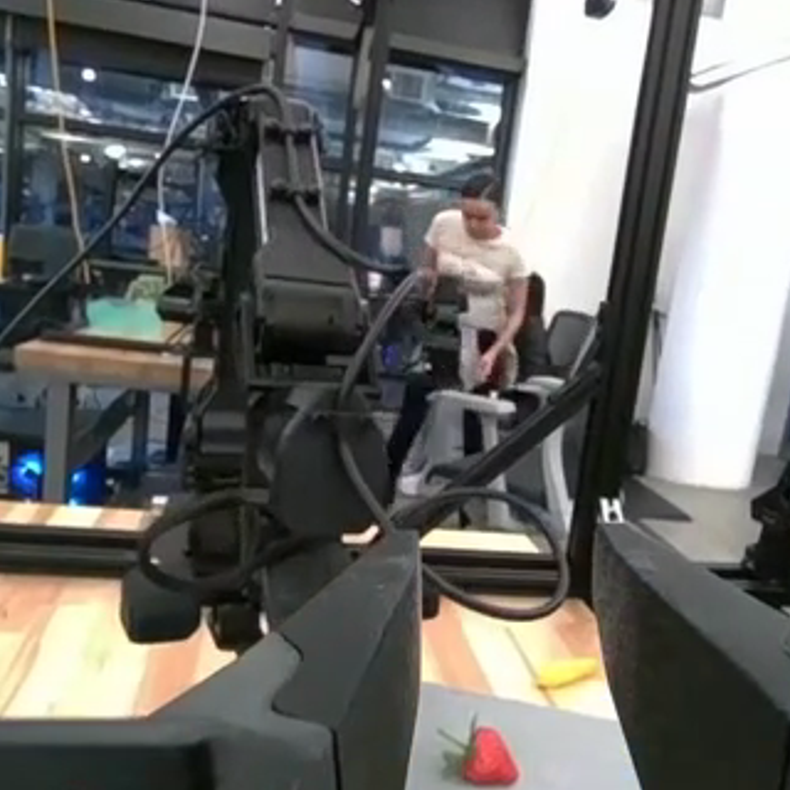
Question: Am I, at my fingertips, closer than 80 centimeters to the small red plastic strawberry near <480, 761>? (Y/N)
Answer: Y.

